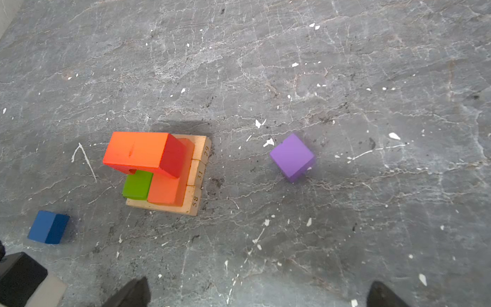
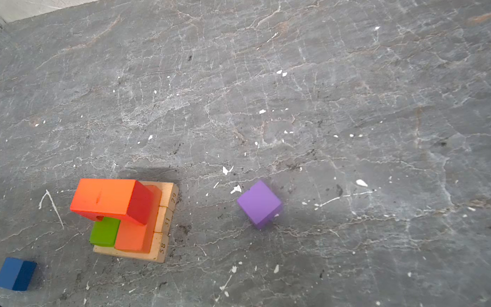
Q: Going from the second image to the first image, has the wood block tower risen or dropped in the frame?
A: Risen.
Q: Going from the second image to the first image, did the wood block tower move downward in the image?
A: No.
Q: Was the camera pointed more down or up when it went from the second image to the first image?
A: Down.
